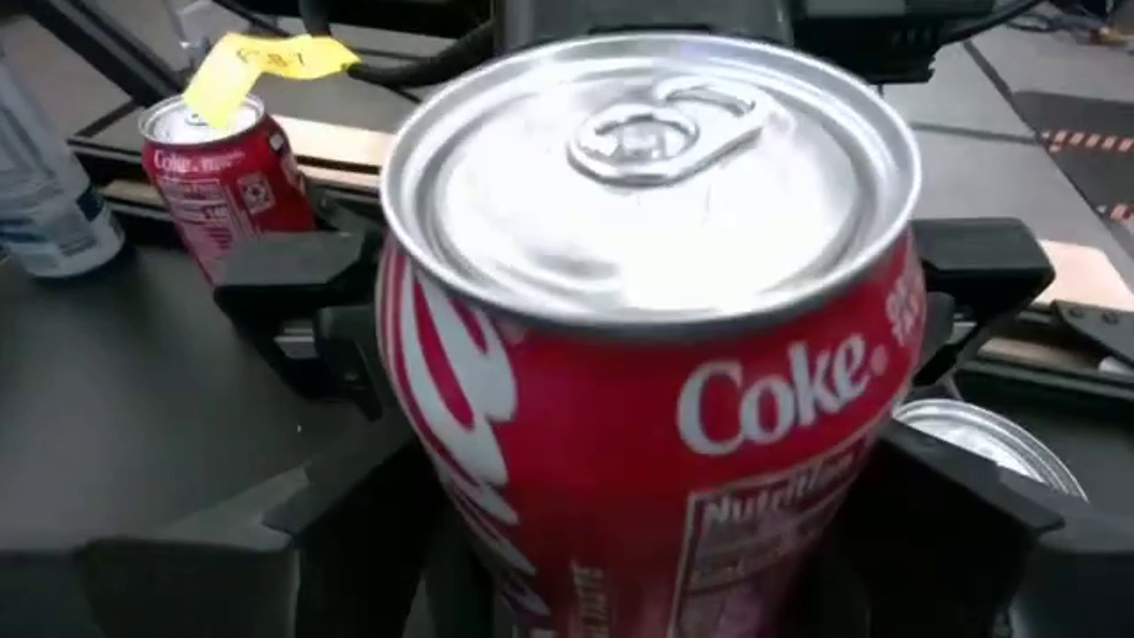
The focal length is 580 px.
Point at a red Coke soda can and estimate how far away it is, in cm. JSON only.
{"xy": [651, 286], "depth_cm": 5.1}
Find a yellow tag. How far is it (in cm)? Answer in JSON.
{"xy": [302, 59], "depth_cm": 12.6}
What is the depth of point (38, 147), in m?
0.317
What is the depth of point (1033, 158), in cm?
227.1
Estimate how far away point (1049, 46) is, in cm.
306.9
